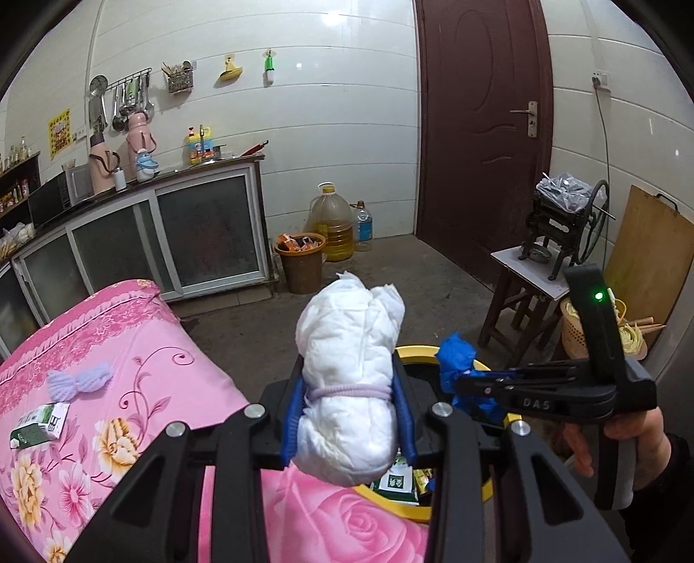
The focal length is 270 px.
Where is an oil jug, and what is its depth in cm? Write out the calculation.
Pixel: (332, 225)
Opposite edges: (327, 182), (330, 260)
Size in the image = √((330 - 327)² + (260 - 182)²) = 78 px
Actual size ≈ 51.2 cm
Distance from the camera = focal length · actual size / size in the image = 270 · 51.2 / 78 = 177.2 cm
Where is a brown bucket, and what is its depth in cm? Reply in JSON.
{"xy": [302, 264], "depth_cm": 133.6}
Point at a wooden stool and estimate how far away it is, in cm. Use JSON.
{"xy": [521, 303], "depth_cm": 107.7}
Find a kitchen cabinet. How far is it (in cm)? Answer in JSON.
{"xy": [174, 229], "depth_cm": 102.5}
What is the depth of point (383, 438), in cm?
7.7
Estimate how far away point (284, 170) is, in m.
1.561
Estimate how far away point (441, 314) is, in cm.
125.7
